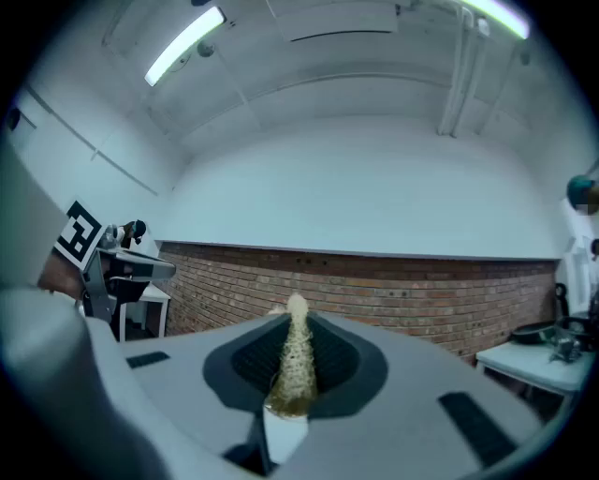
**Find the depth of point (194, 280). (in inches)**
Seen from the camera, point (194, 280) lies at a depth of 47.6 in.

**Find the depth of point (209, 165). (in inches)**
Seen from the camera, point (209, 165) lies at a depth of 65.4 in.

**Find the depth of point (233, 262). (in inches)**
Seen from the camera, point (233, 262) lies at a depth of 45.3 in.

